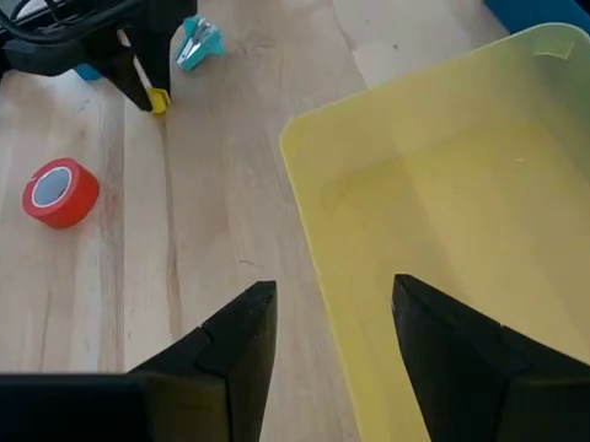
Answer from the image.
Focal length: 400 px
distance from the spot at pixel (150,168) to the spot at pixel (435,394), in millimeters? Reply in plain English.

Around 339 millimeters, point to point.

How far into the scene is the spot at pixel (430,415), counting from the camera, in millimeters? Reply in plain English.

I'd say 83 millimeters.

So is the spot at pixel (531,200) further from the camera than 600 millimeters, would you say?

No

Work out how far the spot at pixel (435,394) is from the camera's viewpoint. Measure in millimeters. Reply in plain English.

Looks like 80 millimeters.

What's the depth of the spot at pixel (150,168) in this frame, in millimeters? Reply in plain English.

About 366 millimeters from the camera.

